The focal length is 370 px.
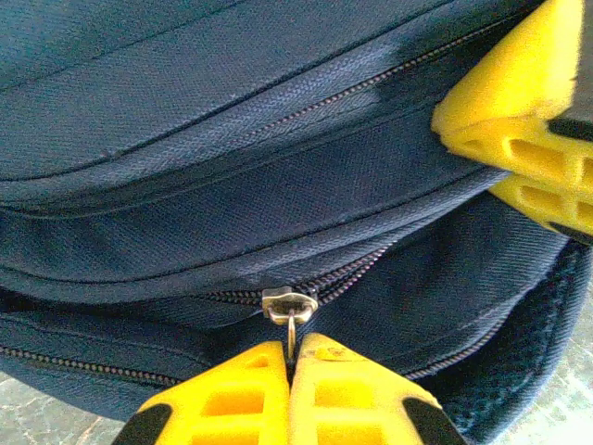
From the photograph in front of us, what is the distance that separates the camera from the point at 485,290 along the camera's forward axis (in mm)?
113

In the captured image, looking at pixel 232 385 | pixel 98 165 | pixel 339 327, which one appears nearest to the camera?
pixel 232 385

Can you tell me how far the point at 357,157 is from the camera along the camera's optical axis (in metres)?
0.11

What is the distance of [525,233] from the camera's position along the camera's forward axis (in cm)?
11.0

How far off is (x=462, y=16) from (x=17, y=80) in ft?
0.40

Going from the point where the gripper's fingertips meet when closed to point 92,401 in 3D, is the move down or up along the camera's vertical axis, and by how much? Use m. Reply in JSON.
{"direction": "down", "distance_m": 0.021}

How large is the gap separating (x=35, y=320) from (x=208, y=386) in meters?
0.08

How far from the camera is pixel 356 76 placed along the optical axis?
0.10 m

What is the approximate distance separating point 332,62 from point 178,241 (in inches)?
2.56

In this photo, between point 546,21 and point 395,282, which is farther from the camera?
point 395,282

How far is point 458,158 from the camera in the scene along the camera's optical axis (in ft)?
0.33

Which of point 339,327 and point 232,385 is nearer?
point 232,385

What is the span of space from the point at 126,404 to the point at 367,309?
0.08 m

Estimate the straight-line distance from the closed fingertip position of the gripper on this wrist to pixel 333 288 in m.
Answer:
0.03

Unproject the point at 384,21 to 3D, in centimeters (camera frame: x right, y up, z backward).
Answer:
(2.5, 5.4, -9.6)

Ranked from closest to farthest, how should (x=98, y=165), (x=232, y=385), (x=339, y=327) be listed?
(x=232, y=385)
(x=98, y=165)
(x=339, y=327)

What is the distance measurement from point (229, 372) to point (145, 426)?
0.02m

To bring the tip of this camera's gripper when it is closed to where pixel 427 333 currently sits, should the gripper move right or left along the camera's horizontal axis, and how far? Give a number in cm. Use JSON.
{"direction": "right", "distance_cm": 4.2}

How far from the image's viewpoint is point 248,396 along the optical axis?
7.2 centimetres

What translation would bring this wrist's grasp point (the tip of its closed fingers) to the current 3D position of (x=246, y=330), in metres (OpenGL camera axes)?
(-0.016, 0.001, -0.022)

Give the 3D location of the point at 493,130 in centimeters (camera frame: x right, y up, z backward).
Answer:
(4.5, 2.1, -8.0)

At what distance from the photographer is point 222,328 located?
0.12 metres

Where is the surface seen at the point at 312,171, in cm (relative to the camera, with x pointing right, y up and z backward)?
(0.6, 1.5, -10.7)

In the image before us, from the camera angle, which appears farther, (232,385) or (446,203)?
(446,203)

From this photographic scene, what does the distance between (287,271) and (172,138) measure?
0.157 feet

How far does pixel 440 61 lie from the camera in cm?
10.1

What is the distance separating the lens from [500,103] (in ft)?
0.26
